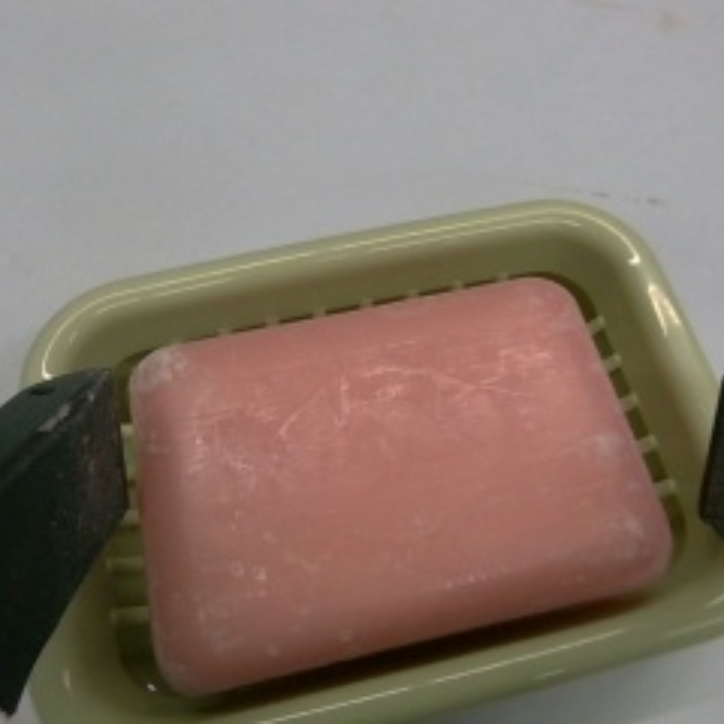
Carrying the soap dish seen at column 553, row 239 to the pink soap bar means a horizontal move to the left in the frame.
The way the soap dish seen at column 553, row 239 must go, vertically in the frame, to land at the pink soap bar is down.
